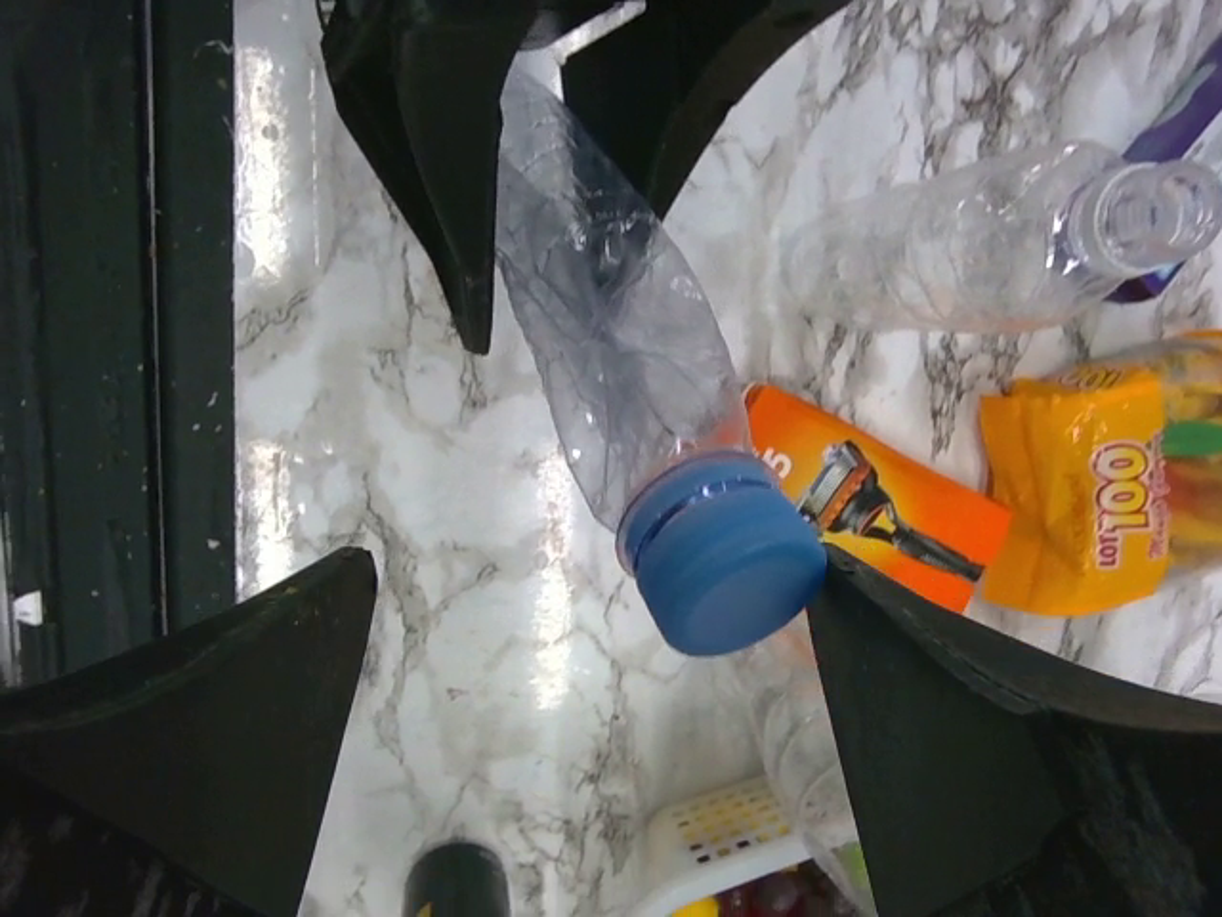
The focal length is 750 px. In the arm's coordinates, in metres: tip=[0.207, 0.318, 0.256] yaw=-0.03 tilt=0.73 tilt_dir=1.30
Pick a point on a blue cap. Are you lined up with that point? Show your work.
Blue cap: pixel (724, 558)
Spot straight below the gripper: (502, 426)
Offset right in the picture ≈ 0.016 m
Offset up in the picture ≈ 0.009 m (measured parallel to the ground, though from here the point appears below the landing spot)
Picture right, in the arm's axes = (cos(yaw), sin(yaw)) = (cos(-0.03), sin(-0.03)) = (1.000, -0.030)
Picture up, in the arm's axes = (-sin(yaw), cos(yaw)) = (0.030, 1.000)
Move = offset right × picture right + offset up × picture up = 0.016 × (1.000, -0.030) + 0.009 × (0.030, 1.000) = (0.016, 0.009) m
Goal = tip + move = (0.207, 0.318) + (0.016, 0.009) = (0.223, 0.327) m
Length of the move = √(0.016² + 0.009²) = 0.018 m
Lined up (within 0.02 m)? 0.018 < 0.02, so yes
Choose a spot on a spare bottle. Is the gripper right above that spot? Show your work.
Spare bottle: pixel (955, 237)
Spot straight below the gripper: (502, 426)
Offset right in the picture ≈ 0.147 m
Offset up in the picture ≈ 0.077 m
Picture right, in the arm's axes = (cos(yaw), sin(yaw)) = (cos(-0.03), sin(-0.03)) = (1.000, -0.030)
Picture up, in the arm's axes = (-sin(yaw), cos(yaw)) = (0.030, 1.000)
Move = offset right × picture right + offset up × picture up = 0.147 × (1.000, -0.030) + 0.077 × (0.030, 1.000) = (0.149, 0.073) m
Goal = tip + move = (0.207, 0.318) + (0.149, 0.073) = (0.356, 0.391) m
Length of the move = √(0.149² + 0.073²) = 0.166 m
Lined up (within 0.02 m)? 0.166 ≥ 0.02, so no
